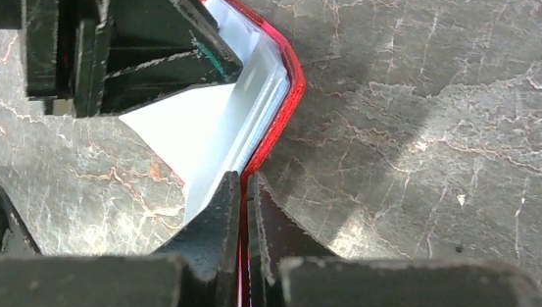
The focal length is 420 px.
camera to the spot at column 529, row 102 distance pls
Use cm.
That's 15.6 cm.
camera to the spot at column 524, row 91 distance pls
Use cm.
That's 15.7 cm.
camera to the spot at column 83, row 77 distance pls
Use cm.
That's 15.1 cm.
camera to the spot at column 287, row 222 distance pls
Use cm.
That's 9.9 cm.
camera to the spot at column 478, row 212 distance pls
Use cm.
That's 16.5 cm.
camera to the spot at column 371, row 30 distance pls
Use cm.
That's 19.1 cm.
